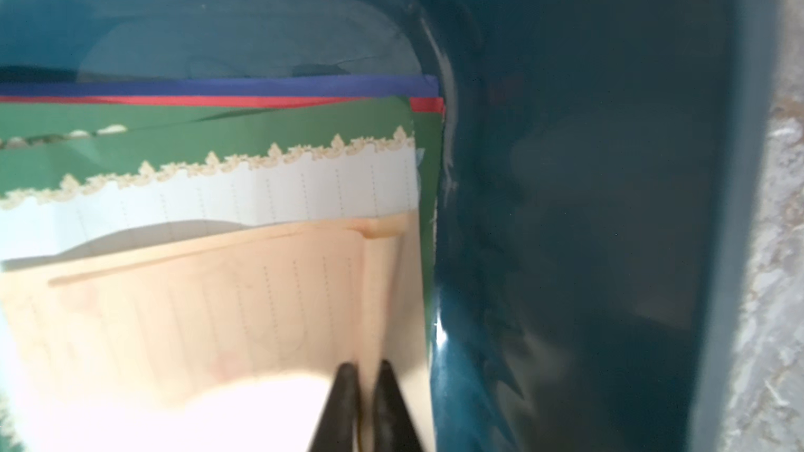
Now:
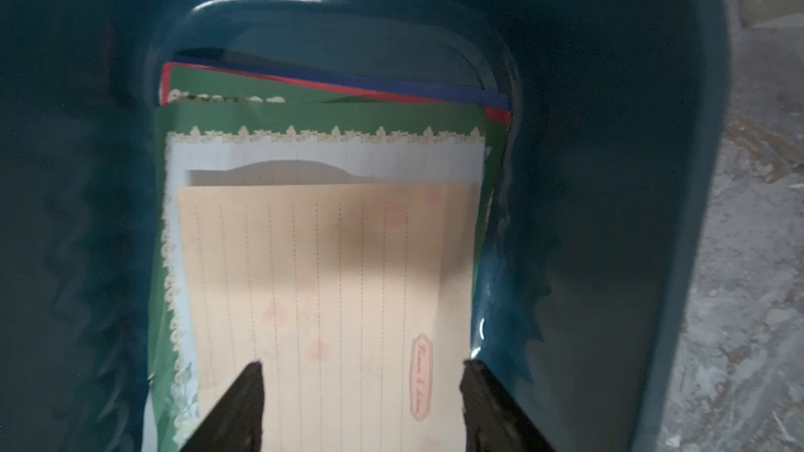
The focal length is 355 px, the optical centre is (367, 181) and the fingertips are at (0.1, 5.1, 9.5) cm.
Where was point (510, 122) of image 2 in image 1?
[445, 112]
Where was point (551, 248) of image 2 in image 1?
[512, 269]
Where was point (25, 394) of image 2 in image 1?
out of view
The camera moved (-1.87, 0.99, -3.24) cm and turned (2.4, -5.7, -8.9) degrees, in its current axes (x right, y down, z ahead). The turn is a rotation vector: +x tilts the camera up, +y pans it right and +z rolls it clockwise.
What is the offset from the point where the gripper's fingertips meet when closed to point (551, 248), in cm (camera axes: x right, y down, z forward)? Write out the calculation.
Same point in image 1: (512, 269)
Lens distortion: small
Corrected for the turn = (512, 269) rotated by (-2.4, 5.7, 8.9) degrees = (539, 315)
Parallax in y = 315 - 248 = 67 px
Pixels from centre = 315 - 181 = 134 px
Depth = (focal length · move down - pixels from centre · move ahead) / parallax = (355 · 0.99 - 134 · (-3.24)) / 67 = (351.45 - (-434.16)) / 67 = 785.61 / 67 = 11.7 cm
Right of the camera = (x - centre x) · depth / focal length = (551 - 367) · 11.7 / 355 = 6.1 cm
Down from the camera = (y - centre y) · depth / focal length = (248 - 181) · 11.7 / 355 = 2.2 cm
Offset = (right, down, depth) - fingertips = (6.1, 2.2, 11.7) - (0.1, 5.1, 9.5) = (6.0, -2.9, 2.2) cm
Is that point where the fingertips would close? no
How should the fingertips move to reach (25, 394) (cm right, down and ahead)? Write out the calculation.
Same point in image 1: out of view, so can't triangulate
Depth by eye ≈ 9.8 cm
Right of the camera ≈ -9.5 cm
Down from the camera ≈ 5.6 cm
Offset = (right, down, depth) - fingertips = (-9.5, 5.6, 9.8) - (0.1, 5.1, 9.5) = (-9.6, 0.5, 0.3) cm
Is that point where the fingertips would close? no
